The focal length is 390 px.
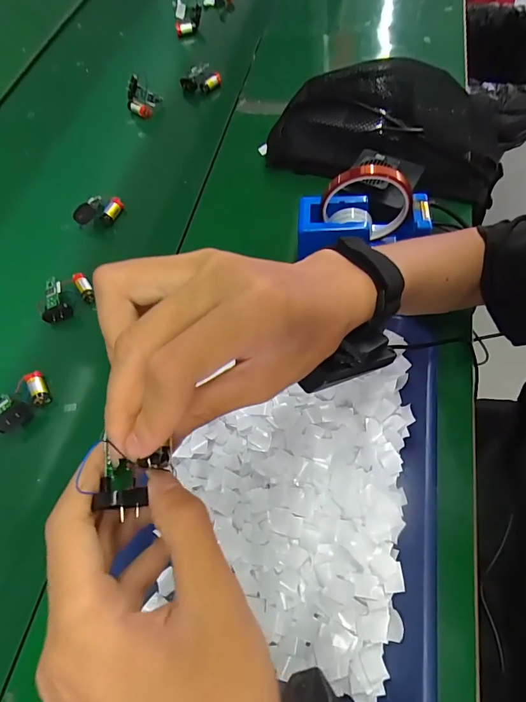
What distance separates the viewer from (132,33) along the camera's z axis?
70.8cm

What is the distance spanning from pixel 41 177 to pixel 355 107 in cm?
46.9

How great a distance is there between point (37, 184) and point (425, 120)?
1.937 feet

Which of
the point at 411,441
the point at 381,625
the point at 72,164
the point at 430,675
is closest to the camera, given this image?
the point at 430,675

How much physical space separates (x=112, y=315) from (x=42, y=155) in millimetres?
610

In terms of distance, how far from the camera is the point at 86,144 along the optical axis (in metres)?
0.617

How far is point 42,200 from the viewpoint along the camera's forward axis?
0.557 m

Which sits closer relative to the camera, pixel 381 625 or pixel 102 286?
pixel 102 286

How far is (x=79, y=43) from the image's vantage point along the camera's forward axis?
0.686 m

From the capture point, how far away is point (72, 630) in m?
0.122

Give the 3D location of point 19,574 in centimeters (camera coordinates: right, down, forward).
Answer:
(-24.2, 22.2, 38.6)

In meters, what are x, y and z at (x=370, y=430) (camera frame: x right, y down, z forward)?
(0.097, 0.071, 0.349)

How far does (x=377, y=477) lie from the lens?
0.328 meters

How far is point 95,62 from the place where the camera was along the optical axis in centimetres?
70.1

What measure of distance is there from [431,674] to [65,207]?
0.617 metres

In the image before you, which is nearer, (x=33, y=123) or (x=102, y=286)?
(x=102, y=286)

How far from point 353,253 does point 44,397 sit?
345mm

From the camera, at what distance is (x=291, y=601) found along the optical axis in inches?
11.80

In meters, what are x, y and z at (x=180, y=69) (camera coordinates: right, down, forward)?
(-0.159, -0.543, 0.749)

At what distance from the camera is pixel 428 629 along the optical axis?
0.268m

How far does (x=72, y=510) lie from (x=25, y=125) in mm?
701

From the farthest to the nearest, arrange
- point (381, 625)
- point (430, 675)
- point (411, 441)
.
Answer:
point (411, 441) > point (381, 625) > point (430, 675)
